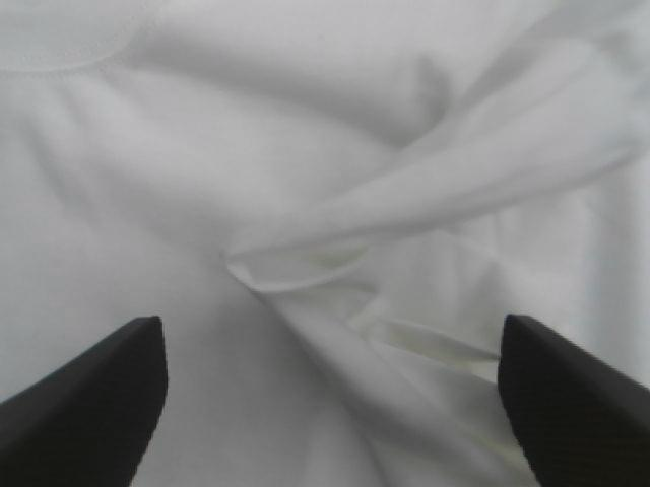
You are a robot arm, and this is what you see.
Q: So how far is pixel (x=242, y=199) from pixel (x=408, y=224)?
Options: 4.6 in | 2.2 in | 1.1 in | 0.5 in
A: 2.2 in
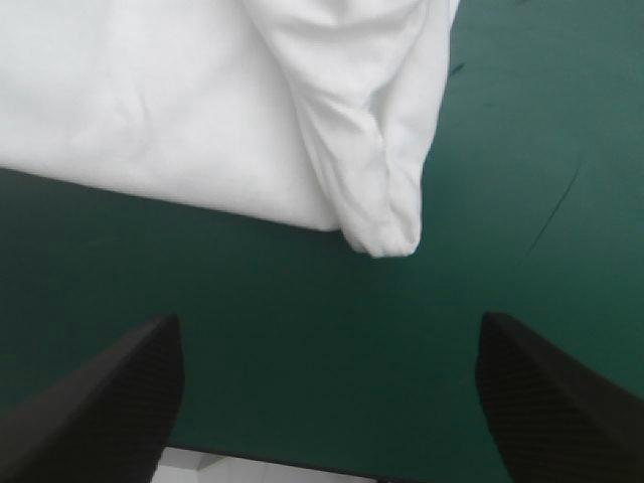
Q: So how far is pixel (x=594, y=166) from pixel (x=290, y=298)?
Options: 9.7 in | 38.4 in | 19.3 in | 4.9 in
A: 4.9 in
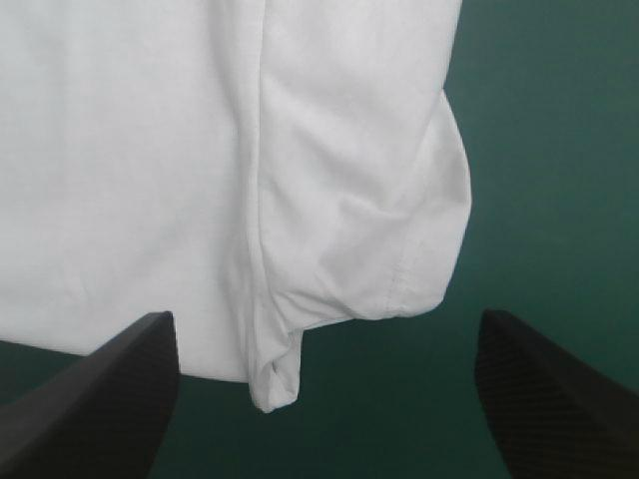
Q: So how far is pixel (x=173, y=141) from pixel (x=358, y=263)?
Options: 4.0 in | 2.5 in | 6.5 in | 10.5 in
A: 4.0 in
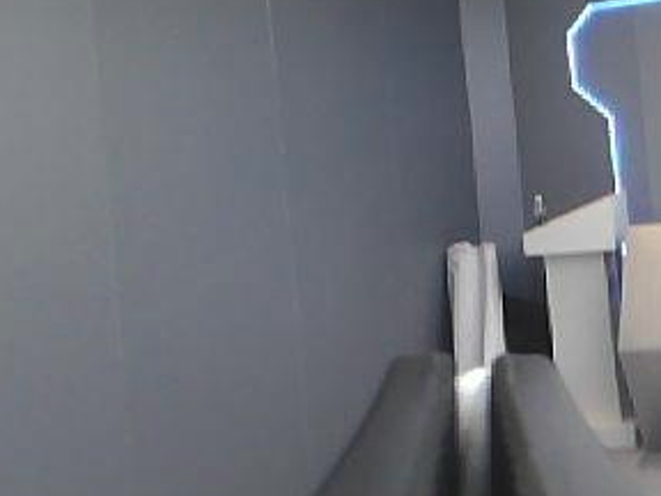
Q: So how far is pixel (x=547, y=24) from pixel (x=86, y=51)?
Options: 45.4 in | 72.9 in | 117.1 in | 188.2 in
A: 72.9 in
